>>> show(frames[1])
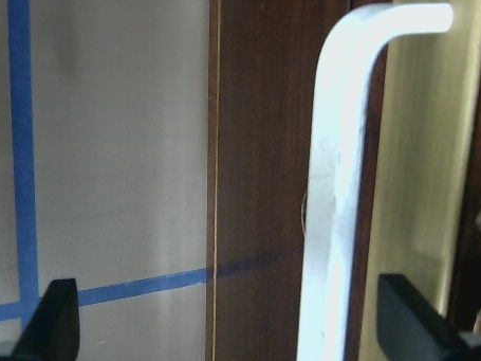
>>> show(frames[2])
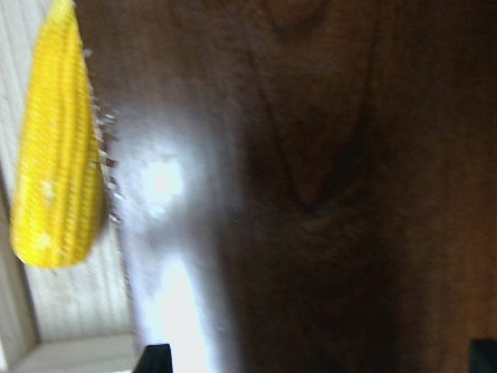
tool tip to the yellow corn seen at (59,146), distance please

About 21.4 centimetres from the yellow corn seen at (59,146).

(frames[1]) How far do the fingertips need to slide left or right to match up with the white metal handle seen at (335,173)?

Just about 2.6 centimetres right.

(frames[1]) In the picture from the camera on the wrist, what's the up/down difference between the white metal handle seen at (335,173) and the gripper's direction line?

Nudge it 4.5 centimetres up.

